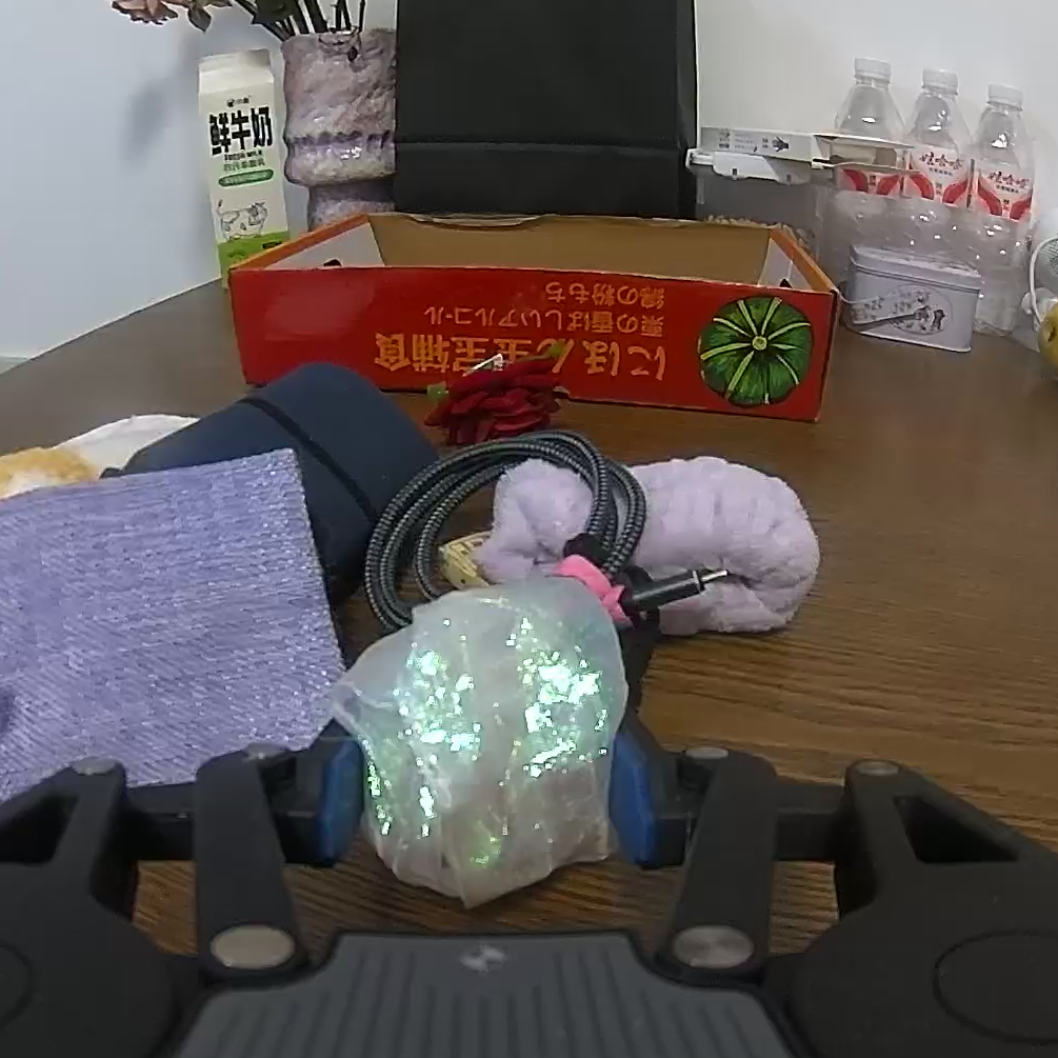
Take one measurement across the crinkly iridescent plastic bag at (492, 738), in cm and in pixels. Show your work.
Physical size ≈ 5.2 cm
Edges: (454, 593), (530, 883)
Apparent size = sqrt((530 - 454)^2 + (883 - 593)^2) = 300 px
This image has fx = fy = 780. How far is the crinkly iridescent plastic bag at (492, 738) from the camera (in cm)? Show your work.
Depth = focal length * physical size / apparent size = 780 * 5.2 / 300 = 13.5 cm
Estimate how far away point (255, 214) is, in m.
0.671
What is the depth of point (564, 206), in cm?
60.7
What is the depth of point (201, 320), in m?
0.601
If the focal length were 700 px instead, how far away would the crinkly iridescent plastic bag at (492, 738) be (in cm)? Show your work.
Depth = focal length * physical size / apparent size = 700 * 5.2 / 300 = 12.1 cm
